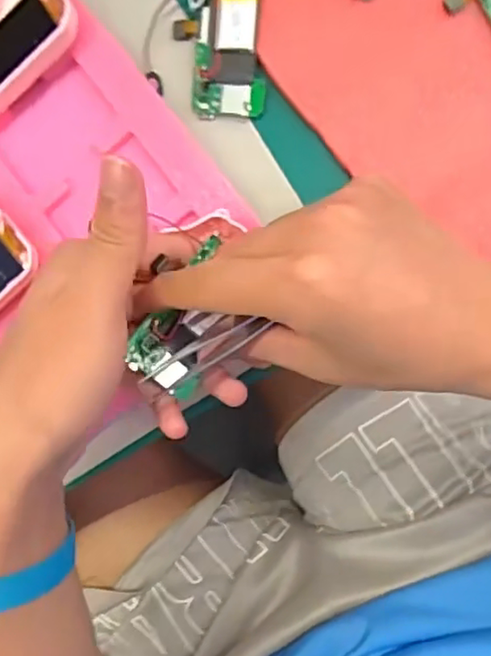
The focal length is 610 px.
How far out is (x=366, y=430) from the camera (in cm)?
45.4

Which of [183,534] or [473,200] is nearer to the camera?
[473,200]

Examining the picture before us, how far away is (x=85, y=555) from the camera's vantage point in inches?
18.86

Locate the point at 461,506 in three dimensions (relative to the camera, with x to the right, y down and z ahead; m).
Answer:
(0.157, 0.130, 0.426)

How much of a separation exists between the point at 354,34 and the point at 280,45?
0.04 meters

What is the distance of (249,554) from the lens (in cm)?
48.7

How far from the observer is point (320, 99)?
0.35m

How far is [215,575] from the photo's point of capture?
1.554ft

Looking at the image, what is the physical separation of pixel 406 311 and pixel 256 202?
0.14 metres

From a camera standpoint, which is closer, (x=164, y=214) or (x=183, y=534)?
(x=164, y=214)

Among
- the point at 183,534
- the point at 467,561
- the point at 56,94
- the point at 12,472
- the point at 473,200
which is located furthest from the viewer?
the point at 183,534

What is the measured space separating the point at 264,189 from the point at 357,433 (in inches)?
7.86

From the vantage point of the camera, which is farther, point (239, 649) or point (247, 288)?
point (239, 649)

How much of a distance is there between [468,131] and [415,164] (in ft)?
0.10

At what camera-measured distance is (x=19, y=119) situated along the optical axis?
14.45 inches

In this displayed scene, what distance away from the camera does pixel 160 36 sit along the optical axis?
37.0 cm

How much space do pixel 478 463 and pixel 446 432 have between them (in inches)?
1.30

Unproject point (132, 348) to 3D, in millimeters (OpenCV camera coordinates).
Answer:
(-52, 12, 287)

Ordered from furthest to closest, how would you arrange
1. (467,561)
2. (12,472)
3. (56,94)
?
(467,561), (56,94), (12,472)

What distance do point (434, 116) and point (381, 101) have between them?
0.03 metres

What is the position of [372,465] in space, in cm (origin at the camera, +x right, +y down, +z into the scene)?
(9.7, 10.5, 45.2)

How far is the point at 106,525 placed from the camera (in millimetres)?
499

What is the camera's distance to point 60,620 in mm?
277
